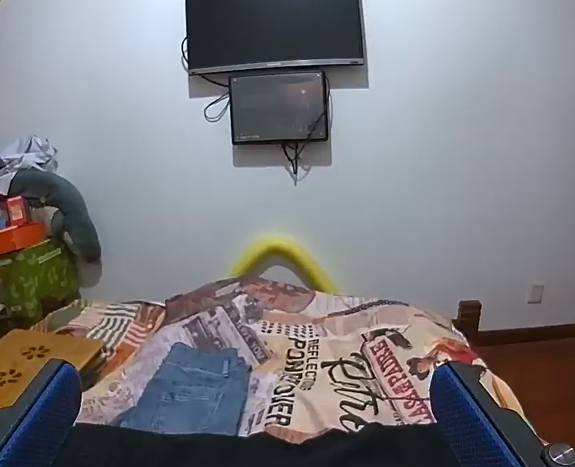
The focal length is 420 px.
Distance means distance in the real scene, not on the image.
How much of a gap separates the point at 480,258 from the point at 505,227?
0.617ft

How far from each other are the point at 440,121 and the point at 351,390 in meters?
1.33

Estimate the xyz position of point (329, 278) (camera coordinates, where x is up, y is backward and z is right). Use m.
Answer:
(-0.197, -1.833, 0.187)

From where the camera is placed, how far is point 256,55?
5.228 feet

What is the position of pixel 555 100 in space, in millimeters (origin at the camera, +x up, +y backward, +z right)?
(620, -1574, 1253)

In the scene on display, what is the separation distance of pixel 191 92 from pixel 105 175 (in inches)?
22.06

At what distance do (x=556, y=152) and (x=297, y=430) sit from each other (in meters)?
1.75

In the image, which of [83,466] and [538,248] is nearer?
[83,466]

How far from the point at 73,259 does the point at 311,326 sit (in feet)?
4.73

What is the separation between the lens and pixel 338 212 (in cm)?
177.0

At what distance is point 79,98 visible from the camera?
174.1cm

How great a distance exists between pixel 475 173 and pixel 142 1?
167.8cm

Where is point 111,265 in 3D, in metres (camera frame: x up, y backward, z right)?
(-0.152, -1.899, -0.852)

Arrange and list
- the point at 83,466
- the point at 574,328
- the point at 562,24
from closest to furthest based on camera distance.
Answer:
the point at 83,466 → the point at 562,24 → the point at 574,328

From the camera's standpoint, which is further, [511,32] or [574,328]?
[574,328]

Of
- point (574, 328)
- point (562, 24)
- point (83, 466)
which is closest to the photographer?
point (83, 466)

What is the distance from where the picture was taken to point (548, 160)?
1.64m

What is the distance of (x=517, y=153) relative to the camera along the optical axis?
164.5cm

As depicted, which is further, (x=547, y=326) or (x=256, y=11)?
(x=547, y=326)

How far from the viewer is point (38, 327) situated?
1178 mm

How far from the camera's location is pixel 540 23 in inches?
59.14

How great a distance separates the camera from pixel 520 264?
175.2 centimetres

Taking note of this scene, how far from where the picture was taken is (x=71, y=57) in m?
1.70
